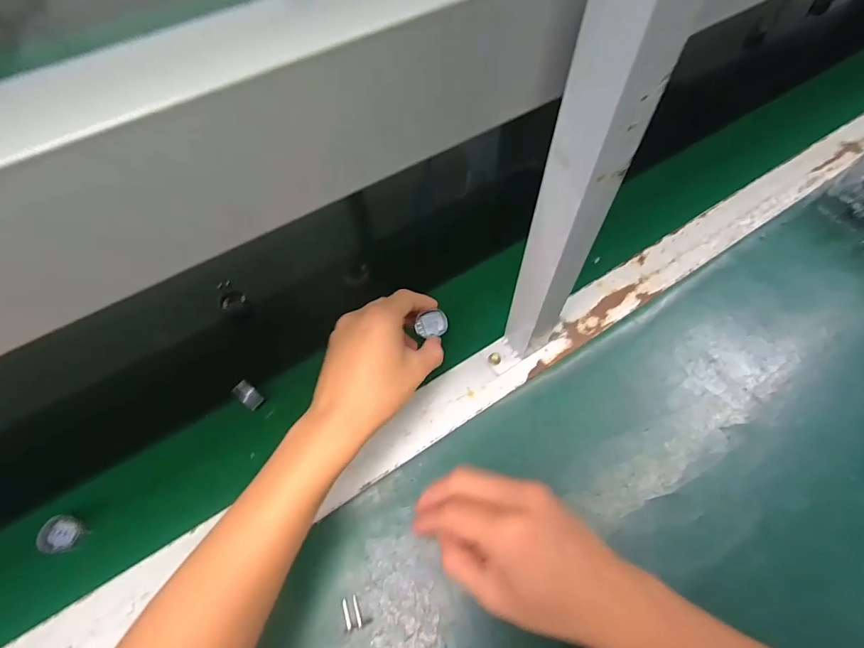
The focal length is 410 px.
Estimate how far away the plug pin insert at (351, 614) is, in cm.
30.4
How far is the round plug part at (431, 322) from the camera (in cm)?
36.5
